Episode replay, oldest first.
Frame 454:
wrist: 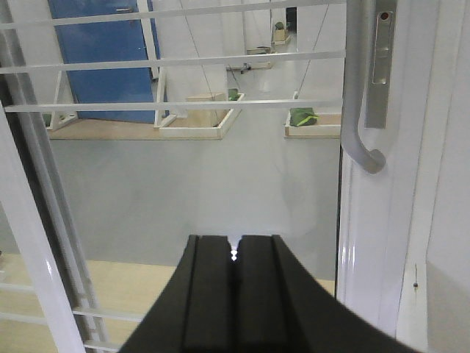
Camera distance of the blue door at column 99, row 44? 0.576 m
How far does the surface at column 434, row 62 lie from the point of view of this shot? 0.470 m
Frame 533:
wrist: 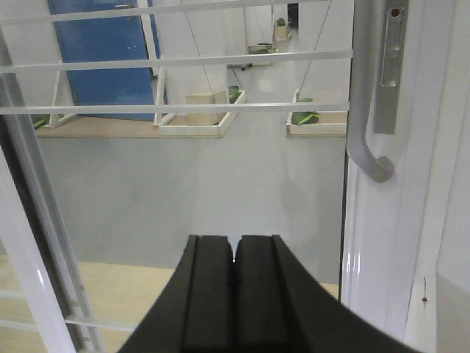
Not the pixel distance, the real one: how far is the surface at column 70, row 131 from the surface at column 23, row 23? 0.176 m
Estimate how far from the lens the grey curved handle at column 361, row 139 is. 0.460 m
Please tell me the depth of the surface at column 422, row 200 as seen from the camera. 0.507 m
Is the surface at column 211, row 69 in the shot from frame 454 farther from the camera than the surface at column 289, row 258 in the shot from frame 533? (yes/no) yes
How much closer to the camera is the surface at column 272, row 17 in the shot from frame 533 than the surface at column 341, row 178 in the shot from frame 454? 0.100 m
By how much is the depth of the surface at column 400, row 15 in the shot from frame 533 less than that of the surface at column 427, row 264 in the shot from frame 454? 0.159 m
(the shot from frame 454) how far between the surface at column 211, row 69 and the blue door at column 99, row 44 0.185 m
